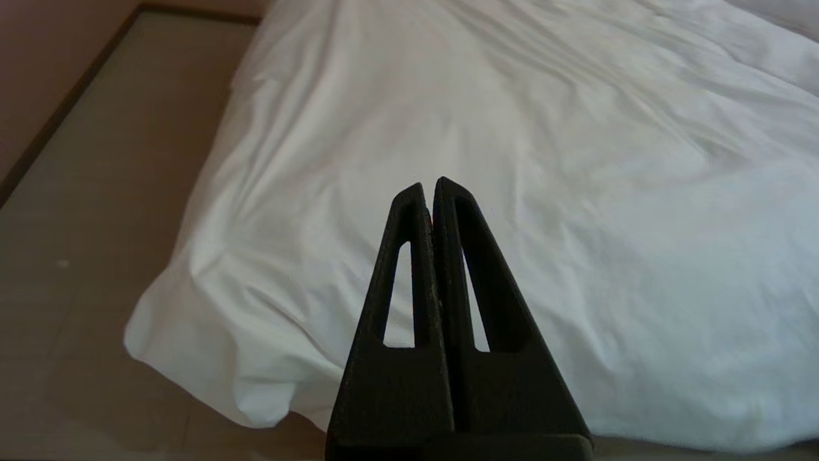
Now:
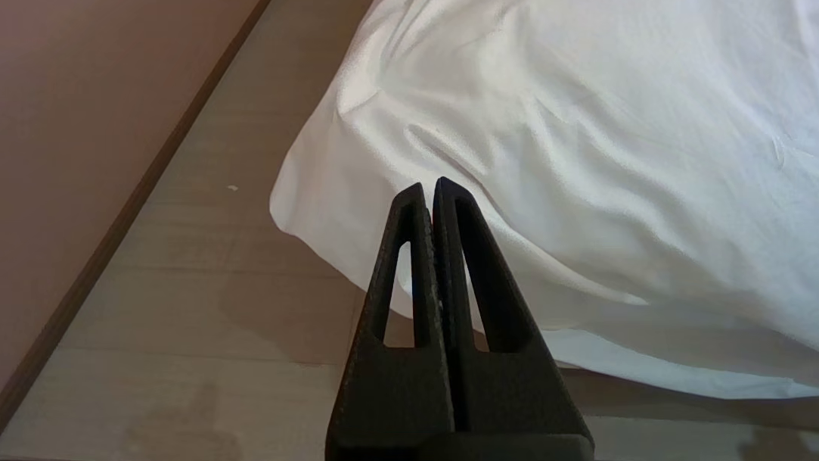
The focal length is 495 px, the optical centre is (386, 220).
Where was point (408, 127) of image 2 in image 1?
[246, 288]
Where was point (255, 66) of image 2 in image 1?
[90, 127]
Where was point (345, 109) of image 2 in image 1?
[196, 271]
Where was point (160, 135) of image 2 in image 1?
out of view
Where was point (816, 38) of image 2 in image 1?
[523, 217]
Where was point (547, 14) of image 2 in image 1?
[355, 190]
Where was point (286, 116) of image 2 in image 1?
[125, 185]
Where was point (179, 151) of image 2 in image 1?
out of view
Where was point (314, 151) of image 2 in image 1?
[167, 300]
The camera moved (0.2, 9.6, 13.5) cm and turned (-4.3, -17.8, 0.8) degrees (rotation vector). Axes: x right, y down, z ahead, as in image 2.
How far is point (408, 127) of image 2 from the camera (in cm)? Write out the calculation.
In image 1: (246, 288)
Lens distortion: small
Corrected for the turn = (246, 288) rotated by (4.3, 17.8, -0.8) degrees = (404, 249)
Parallax in y = 249 - 127 = 122 px
Pixels from centre = 249 - 220 = 29 px
Depth = (focal length * move down - pixels from centre * move ahead) / parallax = (495 * 9.6 - 29 * 13.5) / 122 = (4752 - 391.5) / 122 = 4360.5 / 122 = 35.7 cm
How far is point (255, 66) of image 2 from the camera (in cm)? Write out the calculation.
In image 1: (90, 127)
Lens distortion: small
Corrected for the turn = (90, 127) rotated by (4.3, 17.8, -0.8) degrees = (267, 104)
Parallax in y = 104 - 66 = 38 px
Pixels from centre = 104 - 220 = -116 px
Depth = (focal length * move down - pixels from centre * move ahead) / parallax = (495 * 9.6 - (-116) * 13.5) / 38 = (4752 - (-1566)) / 38 = 6318 / 38 = 166.3 cm
